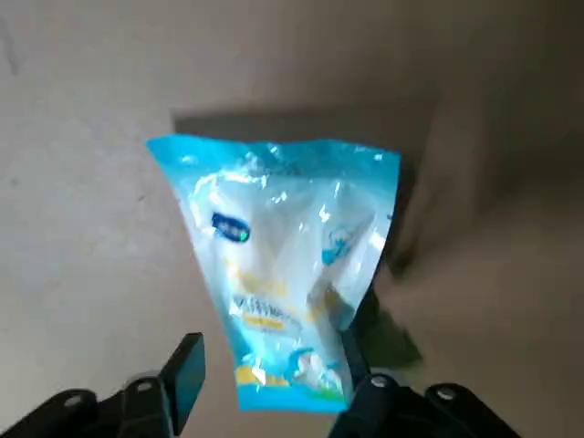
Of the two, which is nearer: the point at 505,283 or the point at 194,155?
the point at 194,155

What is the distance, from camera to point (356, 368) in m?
0.114

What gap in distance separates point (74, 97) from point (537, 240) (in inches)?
7.91

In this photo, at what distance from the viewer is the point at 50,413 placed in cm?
9.3

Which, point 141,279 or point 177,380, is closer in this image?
point 177,380

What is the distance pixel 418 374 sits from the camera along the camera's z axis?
0.210m

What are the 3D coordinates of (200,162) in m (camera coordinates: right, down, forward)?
(-0.035, -0.022, 0.134)

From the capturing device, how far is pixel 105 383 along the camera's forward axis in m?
0.243

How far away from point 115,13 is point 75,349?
20.1cm

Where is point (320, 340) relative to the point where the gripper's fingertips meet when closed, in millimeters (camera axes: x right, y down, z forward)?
(22, 2, 11)

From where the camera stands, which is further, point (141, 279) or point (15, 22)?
point (141, 279)

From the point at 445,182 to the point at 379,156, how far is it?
46mm

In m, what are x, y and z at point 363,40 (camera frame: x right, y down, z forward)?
(0.024, -0.060, 0.118)

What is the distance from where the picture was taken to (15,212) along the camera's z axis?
16.8 cm

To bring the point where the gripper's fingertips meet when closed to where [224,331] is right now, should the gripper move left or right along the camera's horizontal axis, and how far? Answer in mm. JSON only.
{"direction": "left", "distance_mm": 29}

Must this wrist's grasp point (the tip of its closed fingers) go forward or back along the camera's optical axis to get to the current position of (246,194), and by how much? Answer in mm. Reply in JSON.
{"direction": "back", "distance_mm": 18}

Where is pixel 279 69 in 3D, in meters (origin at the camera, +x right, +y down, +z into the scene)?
(-0.005, -0.053, 0.125)

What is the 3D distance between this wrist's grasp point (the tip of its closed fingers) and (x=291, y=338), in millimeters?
22

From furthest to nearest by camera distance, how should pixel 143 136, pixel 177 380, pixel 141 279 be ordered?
pixel 141 279, pixel 143 136, pixel 177 380

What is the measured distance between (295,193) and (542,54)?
0.094 meters

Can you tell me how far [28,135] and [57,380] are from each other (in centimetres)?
18.5

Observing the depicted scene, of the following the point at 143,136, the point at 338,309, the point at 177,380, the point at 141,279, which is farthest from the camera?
the point at 141,279

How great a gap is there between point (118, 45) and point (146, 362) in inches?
7.33

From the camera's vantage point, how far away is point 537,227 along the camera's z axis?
0.493ft

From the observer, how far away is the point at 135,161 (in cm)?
14.9

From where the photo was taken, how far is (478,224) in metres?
0.152

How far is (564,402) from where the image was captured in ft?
0.696
